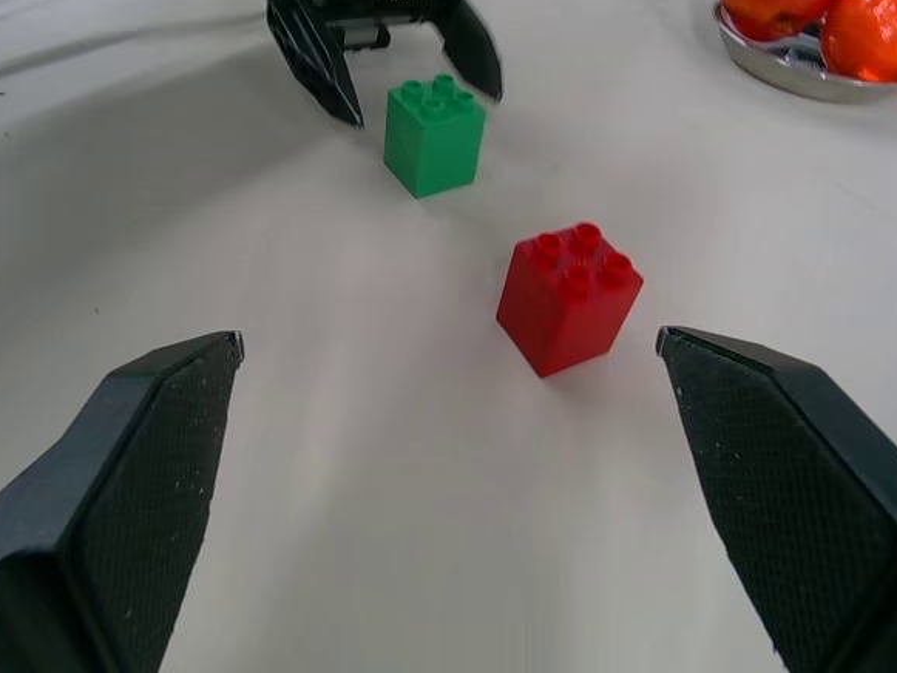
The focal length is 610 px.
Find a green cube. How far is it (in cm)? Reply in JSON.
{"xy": [436, 121], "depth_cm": 24.7}
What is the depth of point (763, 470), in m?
0.074
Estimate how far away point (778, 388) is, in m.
0.073
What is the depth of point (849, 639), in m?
0.061
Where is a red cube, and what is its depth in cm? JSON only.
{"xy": [573, 287], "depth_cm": 18.5}
